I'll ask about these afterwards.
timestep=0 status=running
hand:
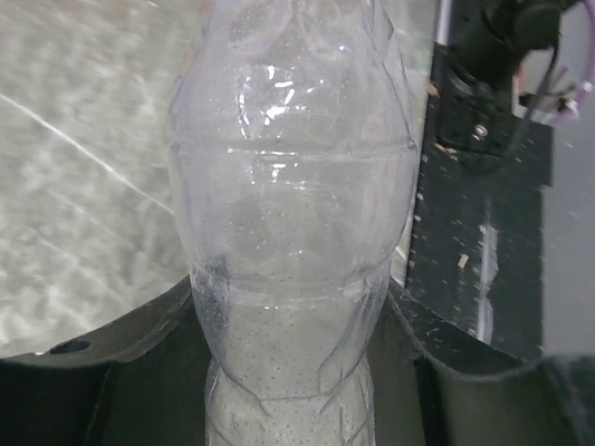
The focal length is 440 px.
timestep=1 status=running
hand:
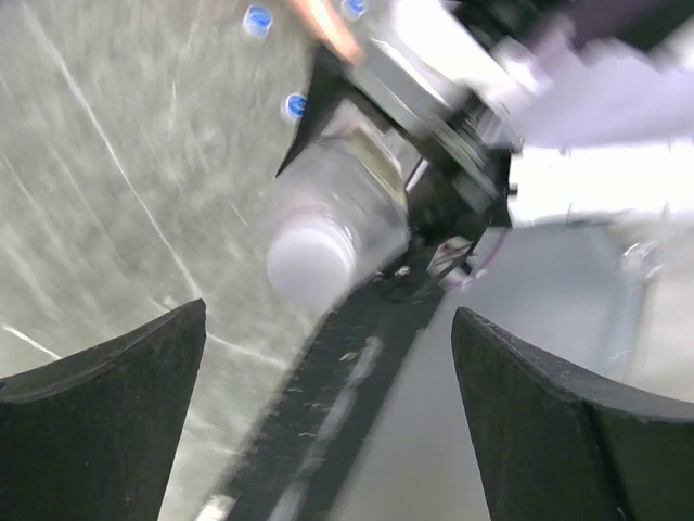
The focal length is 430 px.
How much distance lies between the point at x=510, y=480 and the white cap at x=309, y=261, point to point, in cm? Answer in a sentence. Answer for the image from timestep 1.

They're about 11.9 cm apart.

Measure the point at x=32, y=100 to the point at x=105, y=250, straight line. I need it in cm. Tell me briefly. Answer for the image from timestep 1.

About 13.7 cm apart.

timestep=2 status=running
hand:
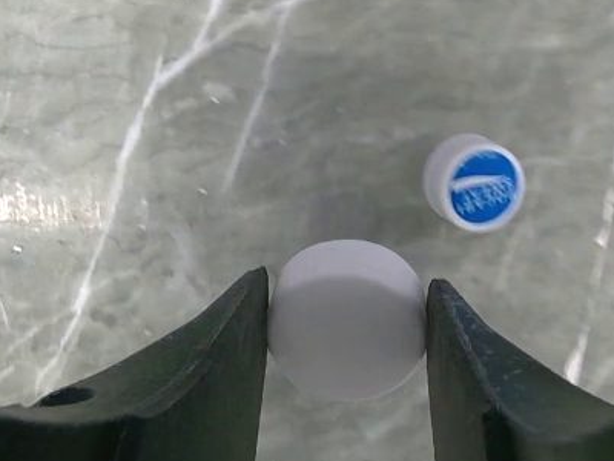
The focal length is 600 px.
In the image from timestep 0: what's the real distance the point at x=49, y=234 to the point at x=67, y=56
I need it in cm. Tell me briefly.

~16.9 cm

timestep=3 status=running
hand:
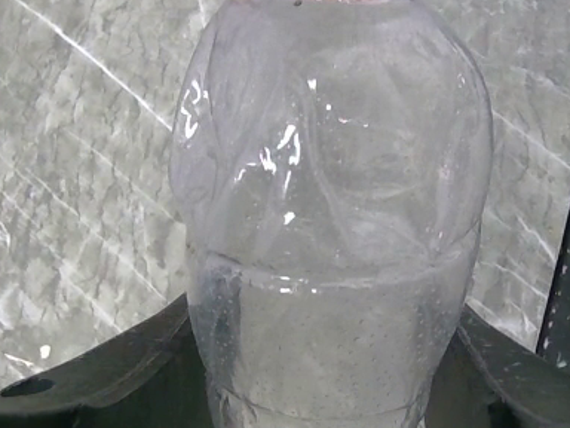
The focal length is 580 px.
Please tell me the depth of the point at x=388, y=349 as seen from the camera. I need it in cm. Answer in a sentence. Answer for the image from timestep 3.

I'd estimate 8.4 cm.

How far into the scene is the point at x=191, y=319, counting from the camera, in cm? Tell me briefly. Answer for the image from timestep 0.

9.8 cm or so.

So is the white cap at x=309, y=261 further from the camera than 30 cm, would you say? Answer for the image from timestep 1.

No

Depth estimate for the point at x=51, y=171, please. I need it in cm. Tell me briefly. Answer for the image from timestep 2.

About 18.1 cm.

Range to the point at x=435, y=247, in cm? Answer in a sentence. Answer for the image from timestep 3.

Its depth is about 8.3 cm.

